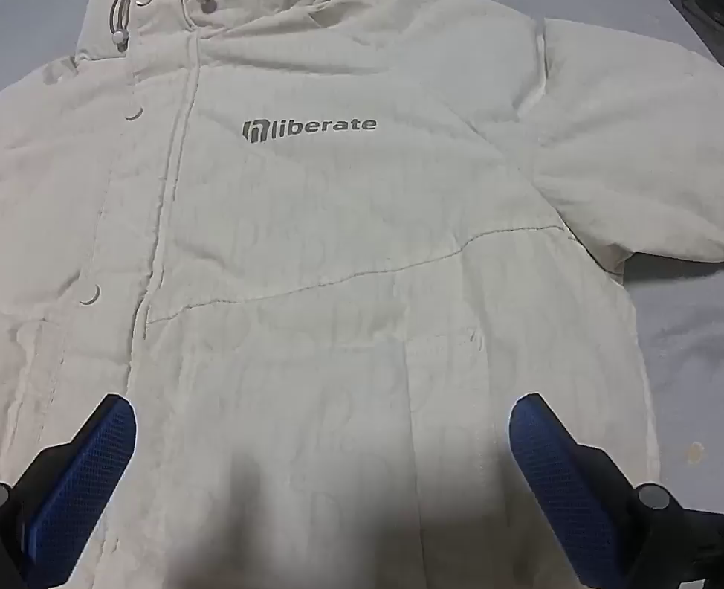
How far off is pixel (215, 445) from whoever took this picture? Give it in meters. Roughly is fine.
0.18 meters

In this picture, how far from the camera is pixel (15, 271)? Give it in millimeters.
249 millimeters

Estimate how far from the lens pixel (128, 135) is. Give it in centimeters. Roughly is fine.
29 centimeters

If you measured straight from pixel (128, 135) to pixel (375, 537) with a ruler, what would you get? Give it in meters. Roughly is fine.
0.30 meters

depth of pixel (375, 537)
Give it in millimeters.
155 millimeters

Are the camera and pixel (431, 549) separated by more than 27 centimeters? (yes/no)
no

